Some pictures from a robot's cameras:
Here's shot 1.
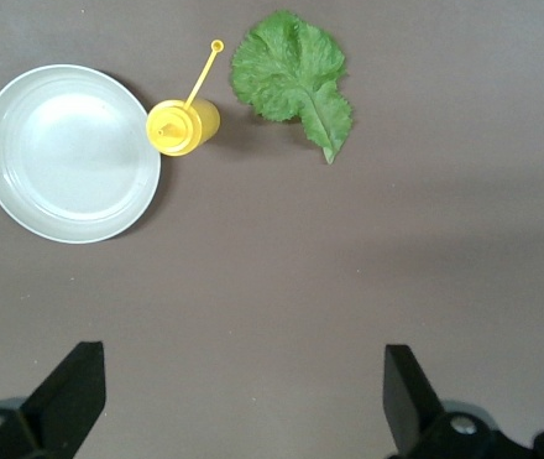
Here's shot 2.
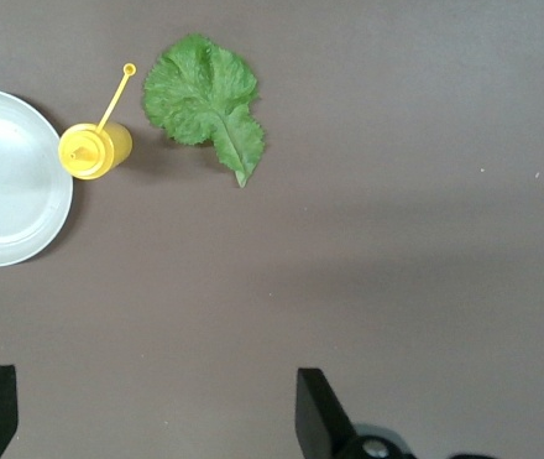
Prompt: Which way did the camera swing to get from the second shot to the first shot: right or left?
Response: left

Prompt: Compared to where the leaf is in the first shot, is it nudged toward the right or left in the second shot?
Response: left

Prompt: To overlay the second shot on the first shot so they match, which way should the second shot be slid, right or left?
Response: right

